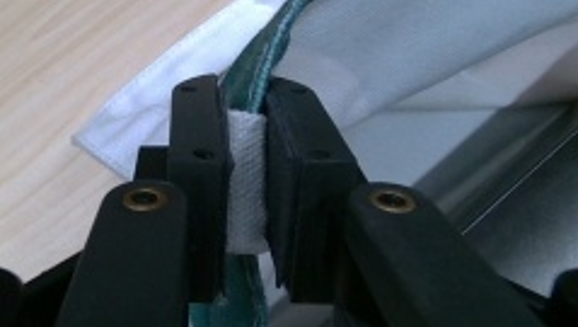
Question: Estimate the camera's range to pixel [436, 236]. (Unit: millimetres) Just the number.
Answer: 74

Question: Find the depth of pixel [552, 47]. (Unit: millimetres) Just the number.
Answer: 236

Question: Estimate how far from the lens pixel [148, 8] is. (Unit: millimetres) Just the number.
Answer: 254

Question: farther from camera: pixel [189, 190] or pixel [83, 202]?
Answer: pixel [83, 202]

Question: Guess how far pixel [102, 182] is from the lens. (Unit: millimetres) Just the number.
Answer: 228

